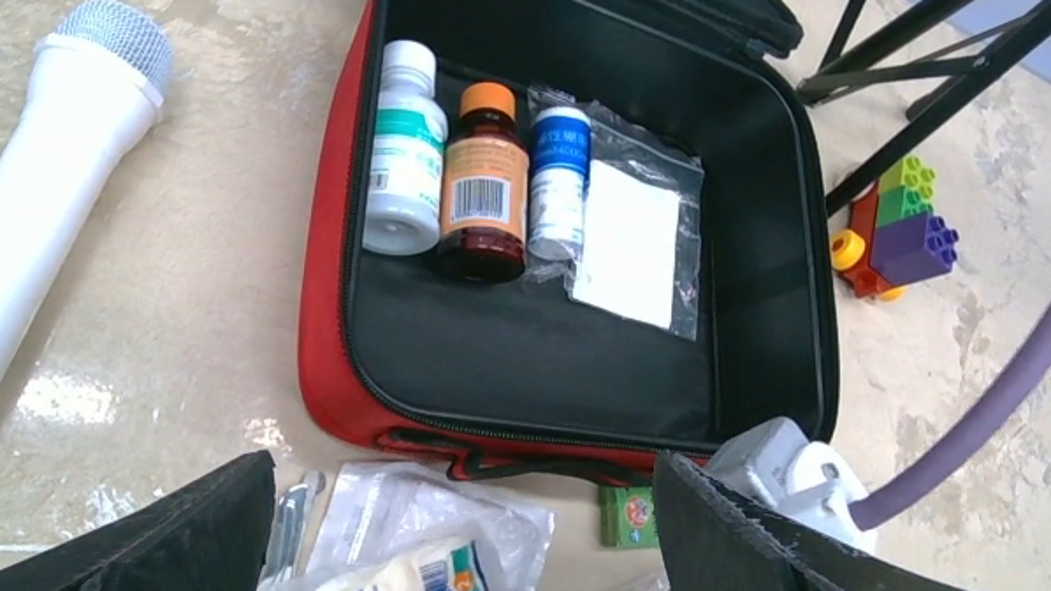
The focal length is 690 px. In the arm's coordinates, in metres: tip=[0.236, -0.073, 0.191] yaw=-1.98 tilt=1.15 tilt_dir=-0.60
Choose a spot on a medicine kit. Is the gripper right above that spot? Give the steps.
Medicine kit: pixel (324, 259)
Going straight down, the gripper lands at: (315, 505)
Error right in the image ≈ -0.013 m
Error up in the image ≈ 0.093 m
Image right, in the arm's axes = (cos(yaw), sin(yaw)) = (cos(-1.98), sin(-1.98)) = (-0.398, -0.917)
Image up, in the arm's axes = (-sin(yaw), cos(yaw)) = (0.917, -0.398)
Move = error right * image right + error up * image up = -0.013 * (-0.398, -0.917) + 0.093 * (0.917, -0.398) = (0.090, -0.025) m
New position = tip + move = (0.236, -0.073) + (0.090, -0.025) = (0.326, -0.098) m
Distance to move = sqrt(0.090^2 + (-0.025)^2) = 0.093 m
Lined up (within 0.02 m)? 0.093 >= 0.02, so no
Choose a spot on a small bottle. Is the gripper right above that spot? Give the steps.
Small bottle: pixel (558, 171)
Going straight down, the gripper lands at: (315, 505)
Error right in the image ≈ 0.106 m
Error up in the image ≈ 0.171 m
Image right, in the arm's axes = (cos(yaw), sin(yaw)) = (cos(-1.98), sin(-1.98)) = (-0.398, -0.917)
Image up, in the arm's axes = (-sin(yaw), cos(yaw)) = (0.917, -0.398)
Move = error right * image right + error up * image up = 0.106 * (-0.398, -0.917) + 0.171 * (0.917, -0.398) = (0.115, -0.165) m
New position = tip + move = (0.236, -0.073) + (0.115, -0.165) = (0.351, -0.238) m
Distance to move = sqrt(0.115^2 + (-0.165)^2) = 0.201 m
Lined up (within 0.02 m)? 0.201 >= 0.02, so no
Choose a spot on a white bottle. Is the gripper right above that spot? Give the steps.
White bottle: pixel (401, 162)
Going straight down, the gripper lands at: (315, 505)
Error right in the image ≈ 0.018 m
Error up in the image ≈ 0.146 m
Image right, in the arm's axes = (cos(yaw), sin(yaw)) = (cos(-1.98), sin(-1.98)) = (-0.398, -0.917)
Image up, in the arm's axes = (-sin(yaw), cos(yaw)) = (0.917, -0.398)
Move = error right * image right + error up * image up = 0.018 * (-0.398, -0.917) + 0.146 * (0.917, -0.398) = (0.127, -0.075) m
New position = tip + move = (0.236, -0.073) + (0.127, -0.075) = (0.363, -0.148) m
Distance to move = sqrt(0.127^2 + (-0.075)^2) = 0.147 m
Lined up (within 0.02 m)? 0.147 >= 0.02, so no
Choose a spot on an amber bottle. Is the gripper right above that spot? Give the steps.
Amber bottle: pixel (484, 189)
Going straight down, the gripper lands at: (315, 505)
Error right in the image ≈ 0.059 m
Error up in the image ≈ 0.143 m
Image right, in the arm's axes = (cos(yaw), sin(yaw)) = (cos(-1.98), sin(-1.98)) = (-0.398, -0.917)
Image up, in the arm's axes = (-sin(yaw), cos(yaw)) = (0.917, -0.398)
Move = error right * image right + error up * image up = 0.059 * (-0.398, -0.917) + 0.143 * (0.917, -0.398) = (0.108, -0.111) m
New position = tip + move = (0.236, -0.073) + (0.108, -0.111) = (0.344, -0.184) m
Distance to move = sqrt(0.108^2 + (-0.111)^2) = 0.155 m
Lined up (within 0.02 m)? 0.155 >= 0.02, so no
